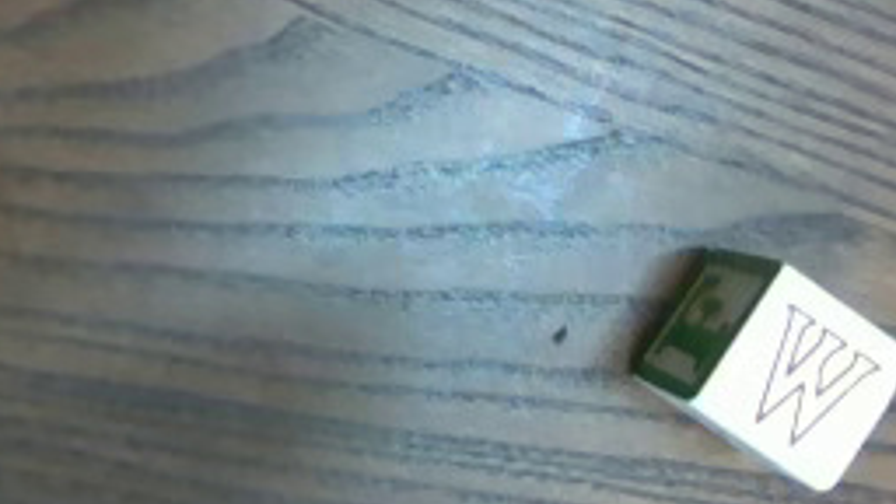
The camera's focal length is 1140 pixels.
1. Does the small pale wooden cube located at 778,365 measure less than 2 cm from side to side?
no
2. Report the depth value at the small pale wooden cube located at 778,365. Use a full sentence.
Seen from the camera, the small pale wooden cube located at 778,365 lies at a depth of 19.5 cm.
